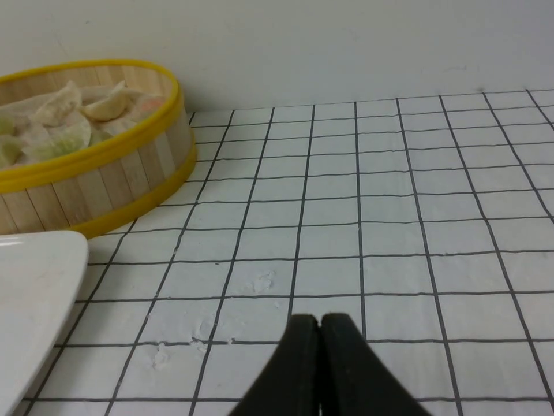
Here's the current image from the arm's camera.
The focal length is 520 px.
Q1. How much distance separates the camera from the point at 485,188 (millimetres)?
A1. About 425 millimetres

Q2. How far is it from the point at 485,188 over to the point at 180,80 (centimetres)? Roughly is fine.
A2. About 37 centimetres

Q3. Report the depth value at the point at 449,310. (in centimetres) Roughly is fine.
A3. About 32 centimetres

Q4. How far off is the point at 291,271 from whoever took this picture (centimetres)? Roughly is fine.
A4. About 37 centimetres

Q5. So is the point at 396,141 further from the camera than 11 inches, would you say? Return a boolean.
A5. True

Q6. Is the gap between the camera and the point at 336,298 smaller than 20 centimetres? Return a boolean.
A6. False

